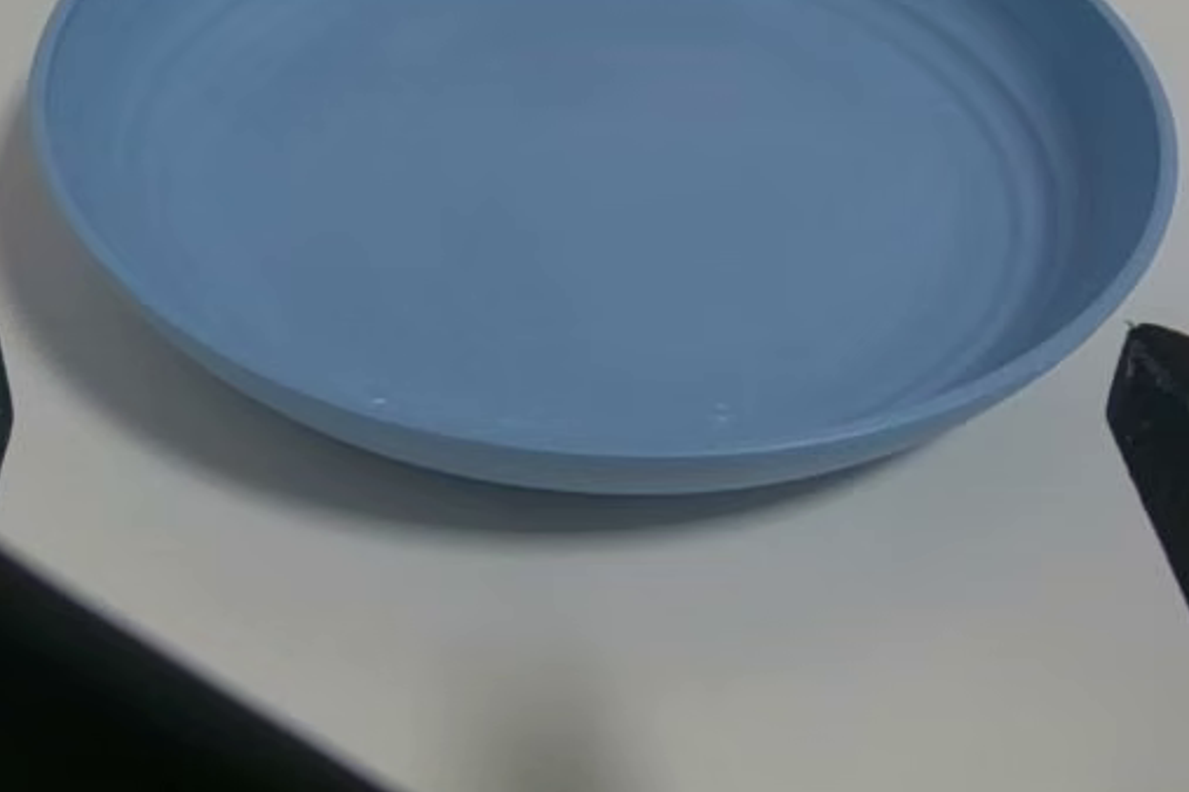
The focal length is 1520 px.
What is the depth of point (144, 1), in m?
0.299
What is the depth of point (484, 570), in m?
0.226
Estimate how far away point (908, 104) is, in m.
0.302
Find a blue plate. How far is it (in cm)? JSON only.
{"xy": [601, 144], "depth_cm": 29.4}
